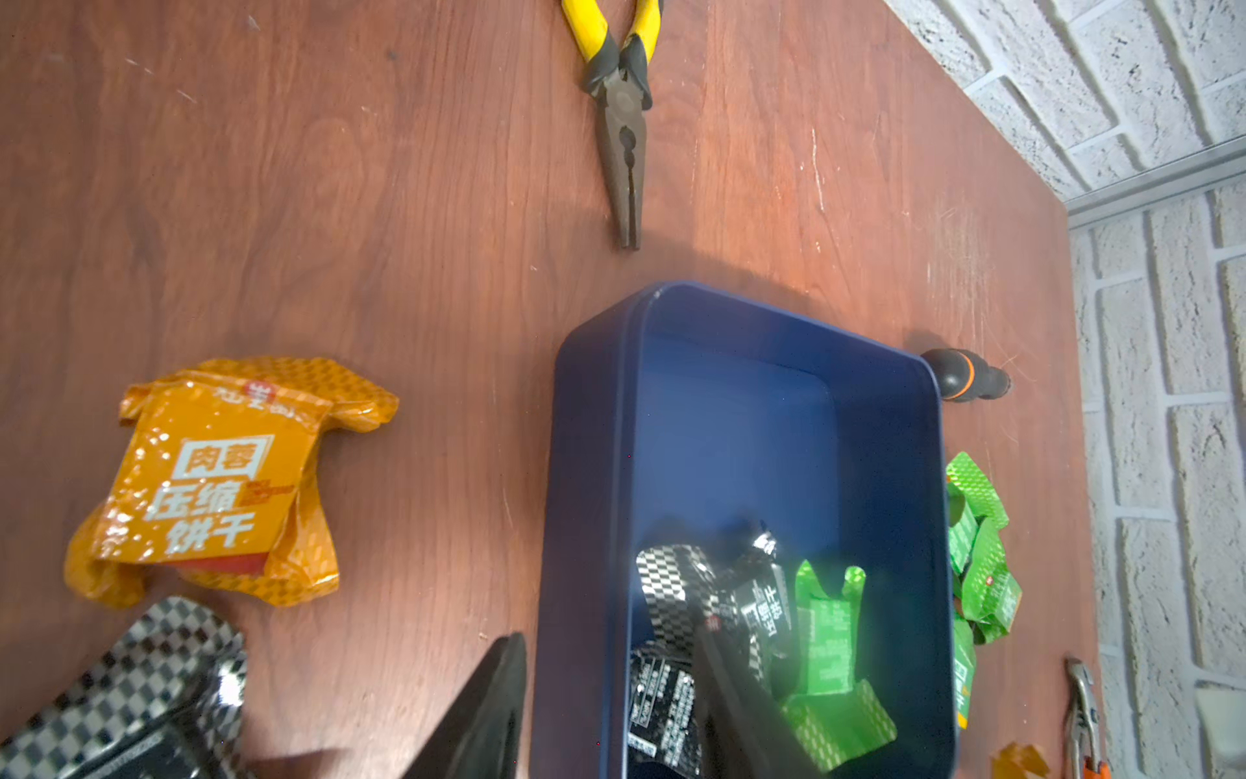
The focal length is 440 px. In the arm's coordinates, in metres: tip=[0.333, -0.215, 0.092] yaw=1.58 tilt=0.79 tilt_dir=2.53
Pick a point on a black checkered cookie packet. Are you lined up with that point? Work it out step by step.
Black checkered cookie packet: at (175, 663)
Going straight down, the gripper lands at: (508, 572)
Gap right in the image: about -0.087 m
Gap up in the image: about -0.009 m
Image right, in the arm's axes = (cos(yaw), sin(yaw)) = (cos(1.58), sin(1.58)) = (-0.009, 1.000)
Image up, in the arm's axes = (-sin(yaw), cos(yaw)) = (-1.000, -0.009)
Move = gap right * image right + gap up * image up = -0.087 * (-0.009, 1.000) + (-0.009) * (-1.000, -0.009) = (0.010, -0.087) m
Target = tip + move = (0.333, -0.215) + (0.010, -0.087) = (0.343, -0.302) m
Distance to move = sqrt(0.010^2 + (-0.087)^2) = 0.088 m
Lined up (within 0.02 m)? 0.088 >= 0.02, so no
